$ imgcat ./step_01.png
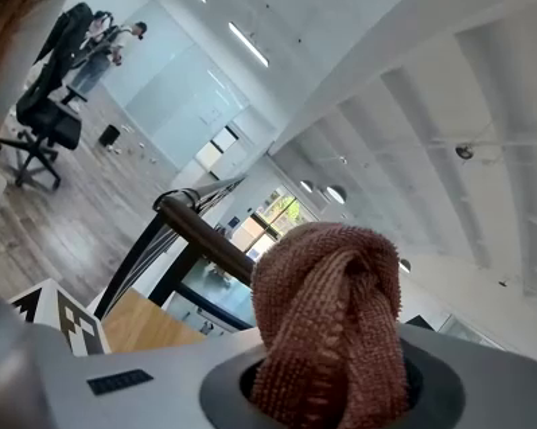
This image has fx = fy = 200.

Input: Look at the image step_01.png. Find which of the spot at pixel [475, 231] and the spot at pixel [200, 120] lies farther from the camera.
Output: The spot at pixel [200, 120]
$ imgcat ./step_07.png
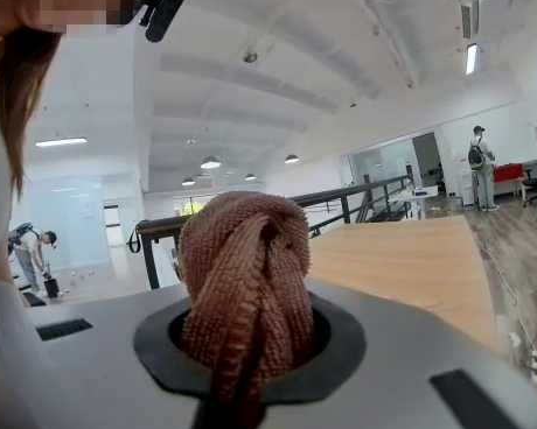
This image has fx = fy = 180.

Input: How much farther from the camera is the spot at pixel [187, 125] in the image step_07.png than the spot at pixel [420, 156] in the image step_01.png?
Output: 130 cm
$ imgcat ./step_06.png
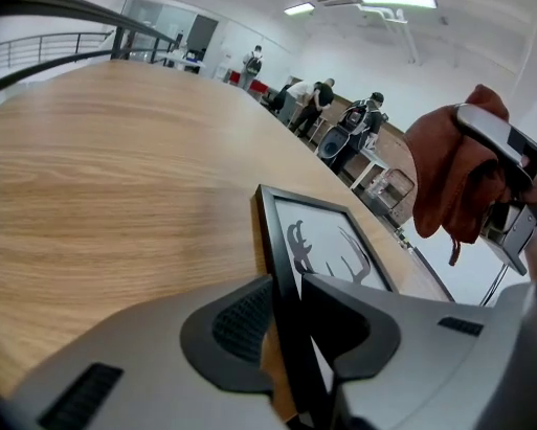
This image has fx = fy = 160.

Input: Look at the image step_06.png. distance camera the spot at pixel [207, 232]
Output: 13 cm
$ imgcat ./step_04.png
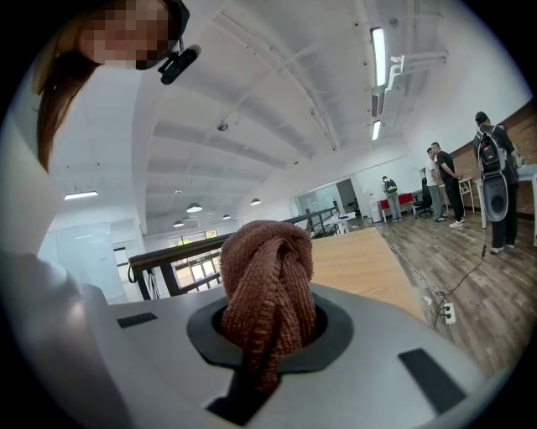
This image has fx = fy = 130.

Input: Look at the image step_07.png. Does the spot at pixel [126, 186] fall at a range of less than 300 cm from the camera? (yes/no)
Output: No
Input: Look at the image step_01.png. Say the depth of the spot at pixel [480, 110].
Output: 135 cm
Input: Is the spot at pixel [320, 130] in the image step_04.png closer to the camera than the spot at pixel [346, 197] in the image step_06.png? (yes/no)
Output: No
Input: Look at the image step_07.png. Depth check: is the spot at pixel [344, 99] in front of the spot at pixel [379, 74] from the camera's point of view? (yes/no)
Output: No
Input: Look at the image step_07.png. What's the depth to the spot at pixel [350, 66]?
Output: 296 cm
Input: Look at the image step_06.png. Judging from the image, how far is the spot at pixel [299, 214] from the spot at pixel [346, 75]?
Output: 462 cm
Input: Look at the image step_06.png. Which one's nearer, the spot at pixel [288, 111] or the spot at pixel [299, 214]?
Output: The spot at pixel [299, 214]
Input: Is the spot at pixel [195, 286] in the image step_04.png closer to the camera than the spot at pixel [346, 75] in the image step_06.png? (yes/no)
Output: Yes
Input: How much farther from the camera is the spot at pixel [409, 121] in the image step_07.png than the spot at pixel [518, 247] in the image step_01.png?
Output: 216 cm
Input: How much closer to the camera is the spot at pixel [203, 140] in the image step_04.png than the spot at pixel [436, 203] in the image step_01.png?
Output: 49 cm
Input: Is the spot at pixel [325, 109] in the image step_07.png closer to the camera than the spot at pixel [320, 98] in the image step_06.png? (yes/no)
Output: No
